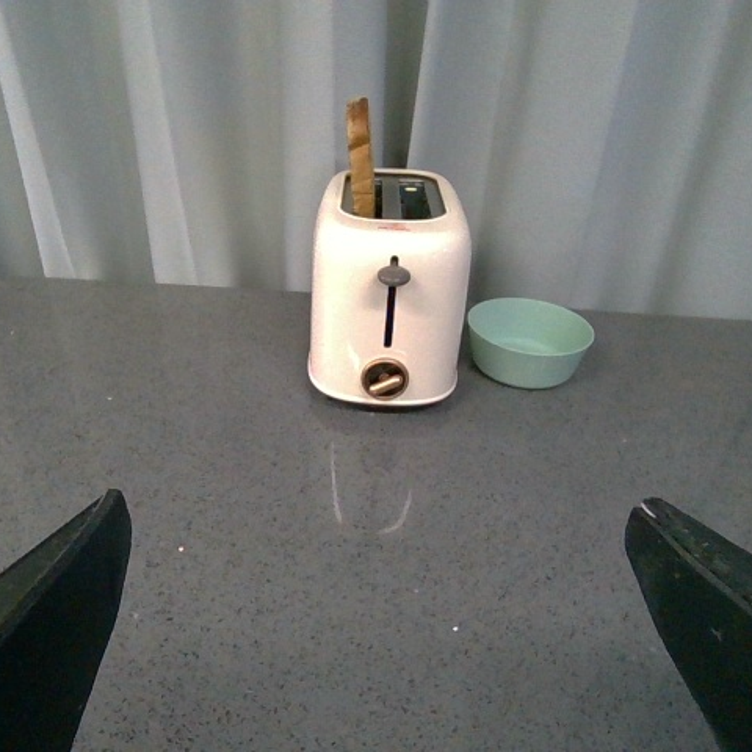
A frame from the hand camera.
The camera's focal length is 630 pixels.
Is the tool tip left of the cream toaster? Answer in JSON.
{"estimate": true}
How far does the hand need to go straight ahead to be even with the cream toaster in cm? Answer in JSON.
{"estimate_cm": 35.8}
